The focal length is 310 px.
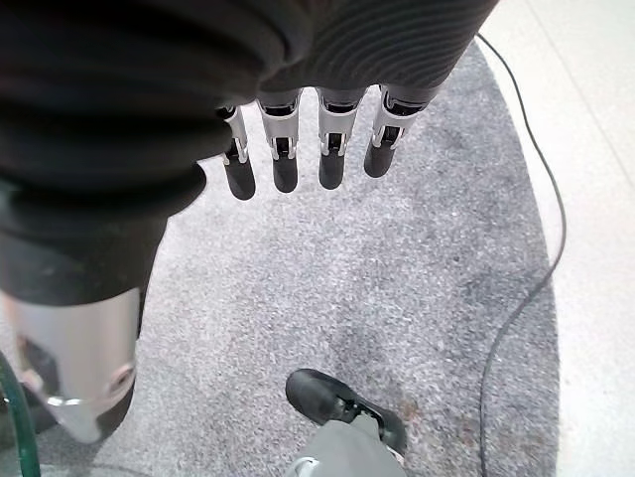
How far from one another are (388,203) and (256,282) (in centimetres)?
31.4

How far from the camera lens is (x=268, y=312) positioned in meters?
0.59

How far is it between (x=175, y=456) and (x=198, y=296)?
275mm

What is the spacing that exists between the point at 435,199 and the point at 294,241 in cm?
29.7

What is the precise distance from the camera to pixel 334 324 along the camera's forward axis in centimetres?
56.5

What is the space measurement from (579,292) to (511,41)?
649mm

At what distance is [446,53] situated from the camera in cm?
8.2

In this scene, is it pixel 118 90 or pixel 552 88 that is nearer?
pixel 118 90

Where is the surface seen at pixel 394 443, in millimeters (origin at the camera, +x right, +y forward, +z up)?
(131, 452, -267)

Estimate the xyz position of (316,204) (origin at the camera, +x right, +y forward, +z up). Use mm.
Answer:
(26, 663, 114)

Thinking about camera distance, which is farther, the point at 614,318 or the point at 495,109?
the point at 495,109

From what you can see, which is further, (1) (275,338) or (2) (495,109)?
(2) (495,109)

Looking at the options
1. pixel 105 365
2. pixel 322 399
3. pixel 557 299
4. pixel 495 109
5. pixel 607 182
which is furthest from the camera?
pixel 495 109

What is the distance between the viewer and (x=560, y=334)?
513mm

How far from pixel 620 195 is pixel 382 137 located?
700 millimetres

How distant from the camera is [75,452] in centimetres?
56.2

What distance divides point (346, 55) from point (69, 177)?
0.07 metres

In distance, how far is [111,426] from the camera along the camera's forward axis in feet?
0.28

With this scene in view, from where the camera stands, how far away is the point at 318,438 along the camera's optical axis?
24.0cm

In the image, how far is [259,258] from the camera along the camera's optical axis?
63.6 cm

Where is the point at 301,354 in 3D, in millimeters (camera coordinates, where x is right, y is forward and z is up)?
(-5, 556, -172)

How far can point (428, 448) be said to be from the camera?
477 millimetres

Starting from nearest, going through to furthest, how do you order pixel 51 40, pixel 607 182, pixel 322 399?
pixel 51 40 < pixel 322 399 < pixel 607 182
